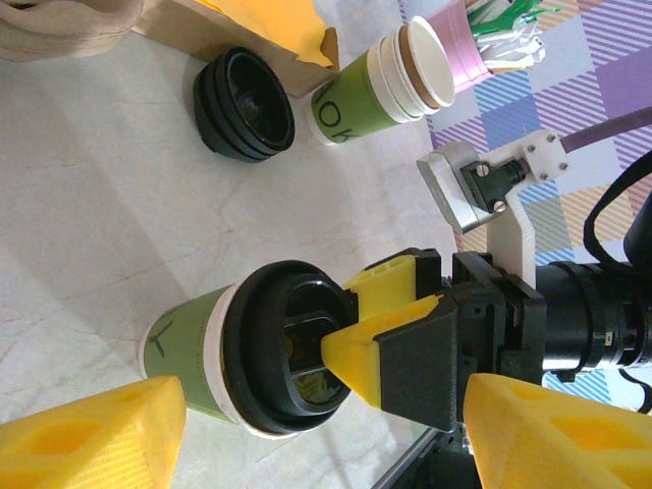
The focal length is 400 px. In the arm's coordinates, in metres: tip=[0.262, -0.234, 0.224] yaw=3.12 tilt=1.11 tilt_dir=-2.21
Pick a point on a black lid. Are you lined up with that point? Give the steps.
Black lid: at (270, 384)
Where the gripper would land, going straight down: (39, 398)
Offset right in the picture ≈ 0.055 m
Offset up in the picture ≈ 0.006 m
Picture right, in the arm's axes = (cos(yaw), sin(yaw)) = (cos(3.12), sin(3.12)) = (-1.000, 0.022)
Picture up, in the arm's axes = (-sin(yaw), cos(yaw)) = (-0.022, -1.000)
Move = offset right * picture right + offset up * picture up = 0.055 * (-1.000, 0.022) + 0.006 * (-0.022, -1.000) = (-0.055, -0.005) m
Goal = tip + move = (0.262, -0.234) + (-0.055, -0.005) = (0.207, -0.239) m
Distance to move = sqrt((-0.055)^2 + (-0.005)^2) = 0.055 m
Lined up (within 0.02 m)? 0.055 >= 0.02, so no
